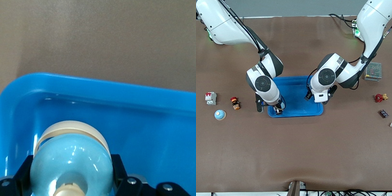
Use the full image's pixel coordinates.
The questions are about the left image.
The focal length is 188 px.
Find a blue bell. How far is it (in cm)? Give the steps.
Location: (72, 156)
Edges: (31, 164), (112, 164)
Size in pixels = 112 - 31 = 81 px
Physical size ~ 5.3 cm
Distance from the camera = focal length * physical size / size in pixels = 188 * 5.3 / 81 = 12.3 cm
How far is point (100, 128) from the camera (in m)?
0.169
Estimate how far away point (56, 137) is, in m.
0.124
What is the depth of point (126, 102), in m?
0.136
